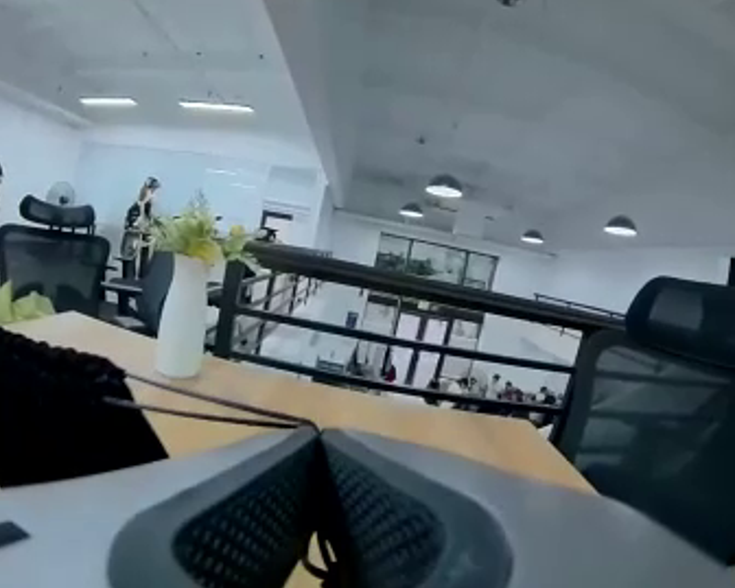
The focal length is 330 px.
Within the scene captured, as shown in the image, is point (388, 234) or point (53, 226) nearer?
point (53, 226)

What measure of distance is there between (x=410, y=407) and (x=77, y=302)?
1.412m

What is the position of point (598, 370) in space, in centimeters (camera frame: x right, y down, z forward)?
(52.3, 17.9, 67.9)

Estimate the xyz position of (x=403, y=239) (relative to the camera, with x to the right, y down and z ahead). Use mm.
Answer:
(692, -1024, 6183)

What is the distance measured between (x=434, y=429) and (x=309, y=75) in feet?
6.970

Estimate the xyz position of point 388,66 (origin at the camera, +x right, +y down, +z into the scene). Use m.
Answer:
(0.289, -2.545, 3.226)

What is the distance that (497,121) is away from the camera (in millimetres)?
3858

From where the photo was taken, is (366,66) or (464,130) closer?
(366,66)

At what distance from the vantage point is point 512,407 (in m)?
1.250

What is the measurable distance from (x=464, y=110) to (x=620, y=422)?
4.162 metres

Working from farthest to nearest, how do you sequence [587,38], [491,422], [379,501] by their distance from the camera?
1. [587,38]
2. [491,422]
3. [379,501]

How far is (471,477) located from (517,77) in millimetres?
4050

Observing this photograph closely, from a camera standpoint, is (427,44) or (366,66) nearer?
(427,44)

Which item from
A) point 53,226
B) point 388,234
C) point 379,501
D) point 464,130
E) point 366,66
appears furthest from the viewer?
point 388,234

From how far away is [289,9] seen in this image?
1201mm

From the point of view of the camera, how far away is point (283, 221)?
5.006 meters

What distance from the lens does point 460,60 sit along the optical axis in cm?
291.2

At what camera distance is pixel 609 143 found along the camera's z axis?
11.997 feet

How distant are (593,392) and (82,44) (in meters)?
6.058

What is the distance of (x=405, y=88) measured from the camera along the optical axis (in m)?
3.579

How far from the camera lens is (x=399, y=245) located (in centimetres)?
618.2

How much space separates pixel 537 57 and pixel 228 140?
4.387 metres

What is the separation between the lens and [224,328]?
3.675 feet
